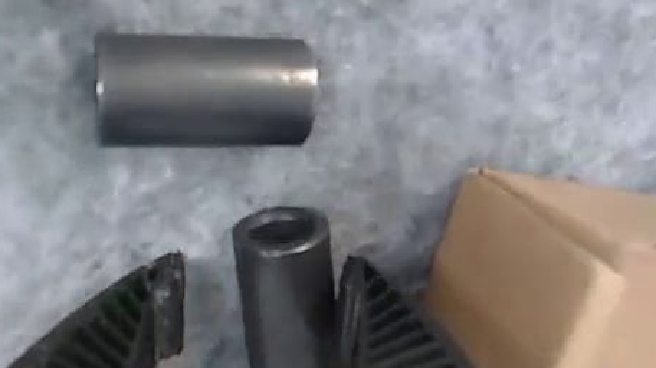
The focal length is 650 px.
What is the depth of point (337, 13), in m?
0.135
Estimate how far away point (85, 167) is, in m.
0.128
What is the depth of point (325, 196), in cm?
14.4
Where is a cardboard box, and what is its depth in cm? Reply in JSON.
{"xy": [561, 281], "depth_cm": 11.7}
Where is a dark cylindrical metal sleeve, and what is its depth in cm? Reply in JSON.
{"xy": [169, 89], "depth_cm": 11.6}
